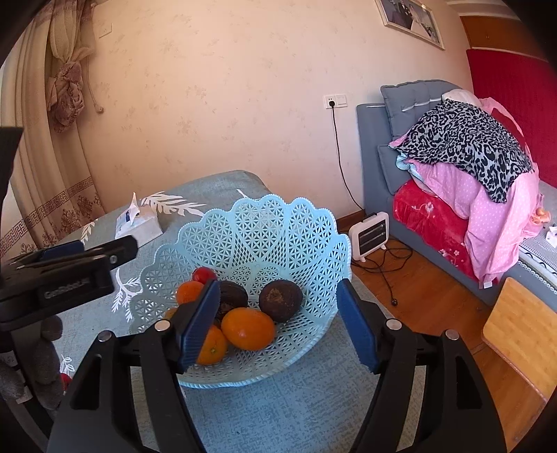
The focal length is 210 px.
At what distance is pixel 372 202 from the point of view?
1.446 metres

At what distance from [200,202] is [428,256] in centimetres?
125.7

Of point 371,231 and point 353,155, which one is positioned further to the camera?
point 353,155

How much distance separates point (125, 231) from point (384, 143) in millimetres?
1465

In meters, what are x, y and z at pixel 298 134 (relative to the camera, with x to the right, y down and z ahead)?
(0.135, -0.565, 1.193)

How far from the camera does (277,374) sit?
0.138 metres

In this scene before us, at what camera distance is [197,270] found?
8.81 inches

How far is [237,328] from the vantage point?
147 millimetres

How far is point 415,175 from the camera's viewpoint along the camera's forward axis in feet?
3.404

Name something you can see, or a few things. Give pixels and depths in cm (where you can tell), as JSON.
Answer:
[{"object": "small red tomato", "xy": [204, 274]}, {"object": "basket", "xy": [265, 230], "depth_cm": 25.7}]

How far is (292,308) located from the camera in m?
0.167

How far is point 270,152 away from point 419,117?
1066 millimetres

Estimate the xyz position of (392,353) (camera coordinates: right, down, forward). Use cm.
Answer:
(4.0, 4.2, 5.6)

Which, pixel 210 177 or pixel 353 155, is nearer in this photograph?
pixel 210 177

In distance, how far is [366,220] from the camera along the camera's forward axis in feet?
3.802

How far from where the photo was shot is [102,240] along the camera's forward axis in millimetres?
408

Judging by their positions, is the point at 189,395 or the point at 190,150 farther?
the point at 190,150

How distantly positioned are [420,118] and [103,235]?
1.743 m
